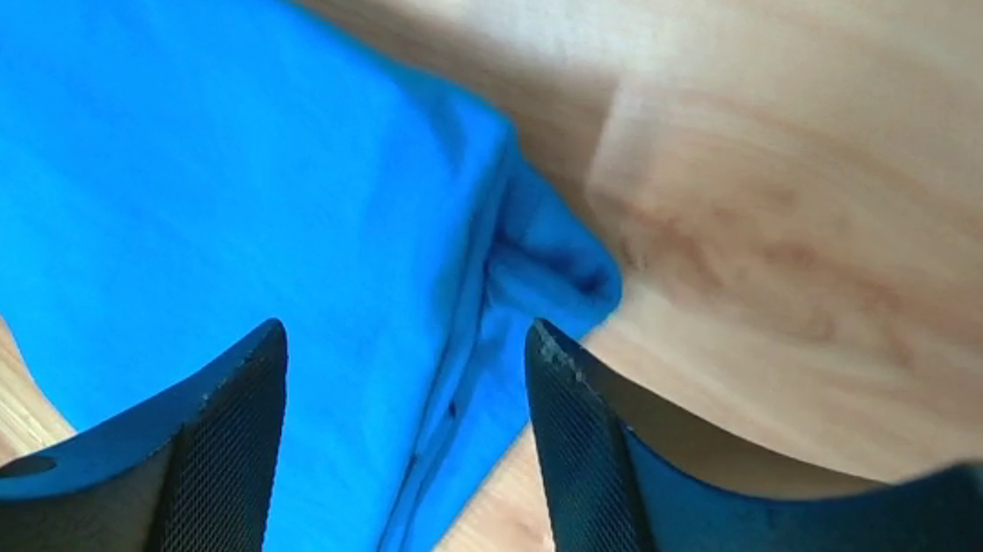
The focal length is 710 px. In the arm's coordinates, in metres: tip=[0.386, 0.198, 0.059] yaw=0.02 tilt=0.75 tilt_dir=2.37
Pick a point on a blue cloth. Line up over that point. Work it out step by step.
Blue cloth: pixel (184, 164)
Going straight down, the gripper lands at: (453, 306)
Offset right in the picture ~ -0.093 m
Offset up in the picture ~ 0.022 m
Picture right, in the arm's axes = (cos(yaw), sin(yaw)) = (cos(0.02), sin(0.02)) = (1.000, 0.020)
Picture up, in the arm's axes = (-sin(yaw), cos(yaw)) = (-0.020, 1.000)
Move = offset right * picture right + offset up * picture up = -0.093 * (1.000, 0.020) + 0.022 * (-0.020, 1.000) = (-0.093, 0.020) m
Goal = tip + move = (0.386, 0.198) + (-0.093, 0.020) = (0.293, 0.218) m
Distance to move = sqrt((-0.093)**2 + 0.020**2) = 0.095 m
Lined up before the move (within 0.02 m)? 0.095 >= 0.02, so no
